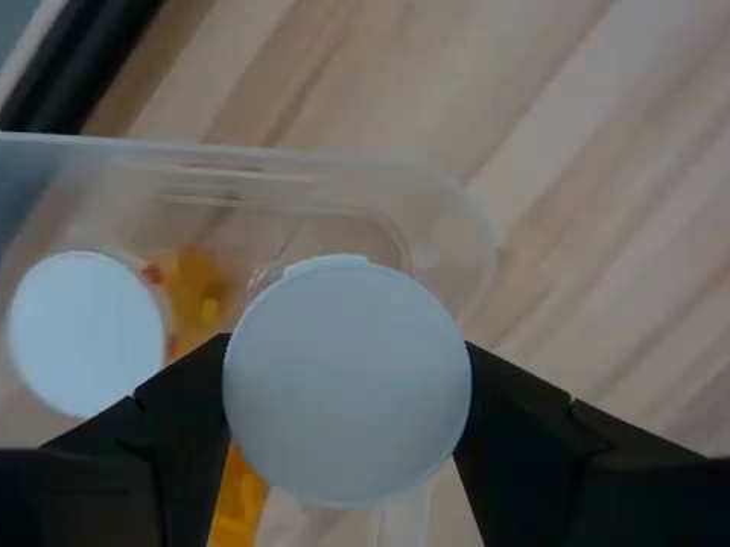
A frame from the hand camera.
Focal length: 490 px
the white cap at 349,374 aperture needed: 1.7 inches
